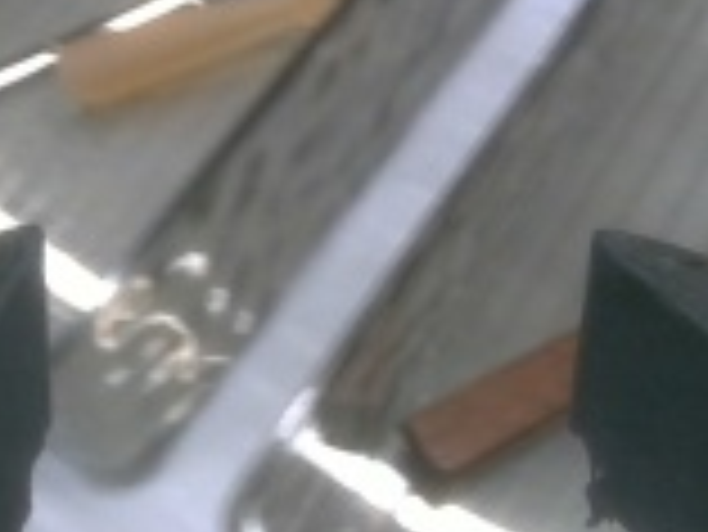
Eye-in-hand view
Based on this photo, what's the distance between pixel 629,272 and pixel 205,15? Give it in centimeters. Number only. 19.3
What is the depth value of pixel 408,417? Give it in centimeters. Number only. 22.7
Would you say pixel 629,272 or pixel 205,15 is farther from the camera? pixel 205,15
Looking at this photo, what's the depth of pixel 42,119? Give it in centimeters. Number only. 26.8
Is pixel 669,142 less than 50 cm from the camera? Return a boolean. true
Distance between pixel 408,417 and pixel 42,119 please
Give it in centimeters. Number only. 13.2
